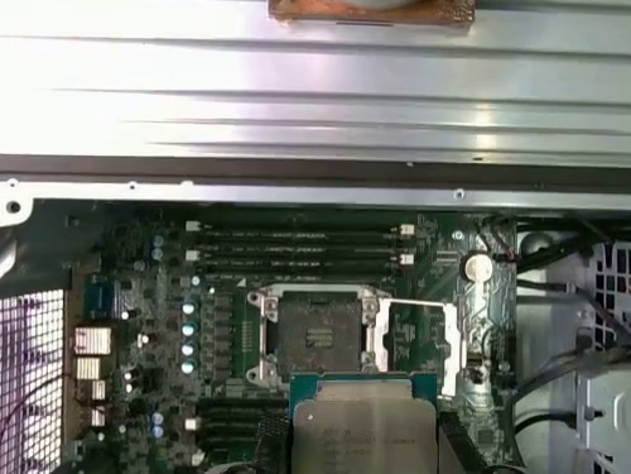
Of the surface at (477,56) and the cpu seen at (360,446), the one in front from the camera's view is the cpu seen at (360,446).
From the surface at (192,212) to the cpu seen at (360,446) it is 241 mm.
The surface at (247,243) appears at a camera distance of 357 mm.
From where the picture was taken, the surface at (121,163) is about 211 mm away.
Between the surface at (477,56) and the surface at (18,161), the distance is 325 mm.
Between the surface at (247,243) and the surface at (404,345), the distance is 134 mm.
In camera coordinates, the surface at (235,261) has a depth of 357 mm.
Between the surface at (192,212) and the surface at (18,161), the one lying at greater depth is the surface at (192,212).
